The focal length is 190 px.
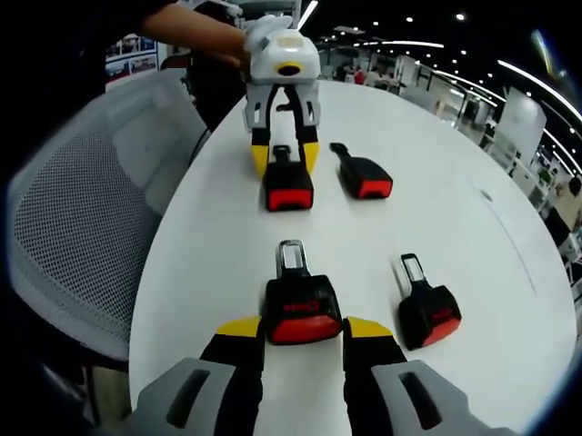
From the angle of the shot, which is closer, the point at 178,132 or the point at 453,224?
the point at 453,224

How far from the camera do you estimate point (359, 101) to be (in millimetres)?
677

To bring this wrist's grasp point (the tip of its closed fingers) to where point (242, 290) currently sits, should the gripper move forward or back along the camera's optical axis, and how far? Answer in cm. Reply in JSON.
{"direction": "forward", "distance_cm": 2.7}

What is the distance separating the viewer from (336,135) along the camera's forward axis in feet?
1.208

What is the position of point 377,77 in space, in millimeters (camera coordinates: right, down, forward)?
(2053, -3784, 3545)

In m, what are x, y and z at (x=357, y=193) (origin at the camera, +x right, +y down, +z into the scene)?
(0.073, -0.038, 0.225)

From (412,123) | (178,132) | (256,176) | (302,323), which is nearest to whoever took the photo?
(302,323)

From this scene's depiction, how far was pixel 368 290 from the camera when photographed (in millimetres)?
157

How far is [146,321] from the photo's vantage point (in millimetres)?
120

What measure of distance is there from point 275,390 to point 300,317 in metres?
0.065

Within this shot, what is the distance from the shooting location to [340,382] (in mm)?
105

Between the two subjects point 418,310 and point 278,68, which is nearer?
point 418,310

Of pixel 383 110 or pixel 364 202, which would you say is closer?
pixel 364 202

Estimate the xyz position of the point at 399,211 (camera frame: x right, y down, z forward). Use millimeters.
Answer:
(133, -19, 227)

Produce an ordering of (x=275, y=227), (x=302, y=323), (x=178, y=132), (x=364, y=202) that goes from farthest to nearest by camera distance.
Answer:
(x=178, y=132)
(x=364, y=202)
(x=275, y=227)
(x=302, y=323)

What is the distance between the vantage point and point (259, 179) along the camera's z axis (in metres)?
0.254

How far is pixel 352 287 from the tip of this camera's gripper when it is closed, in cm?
5.6

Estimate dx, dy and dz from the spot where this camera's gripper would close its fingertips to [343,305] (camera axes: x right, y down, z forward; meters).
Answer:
(0.034, 0.005, 0.022)

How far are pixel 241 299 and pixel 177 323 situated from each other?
63 millimetres

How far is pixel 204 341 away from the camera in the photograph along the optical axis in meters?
0.120

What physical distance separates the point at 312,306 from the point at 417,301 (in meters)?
0.085

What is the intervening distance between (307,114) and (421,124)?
0.653 m

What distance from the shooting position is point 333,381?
0.348ft

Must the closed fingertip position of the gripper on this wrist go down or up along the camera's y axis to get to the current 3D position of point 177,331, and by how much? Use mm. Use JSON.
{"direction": "down", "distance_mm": 28}

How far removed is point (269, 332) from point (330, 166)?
0.244 meters

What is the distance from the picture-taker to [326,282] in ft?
0.425

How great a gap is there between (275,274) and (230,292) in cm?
4.2
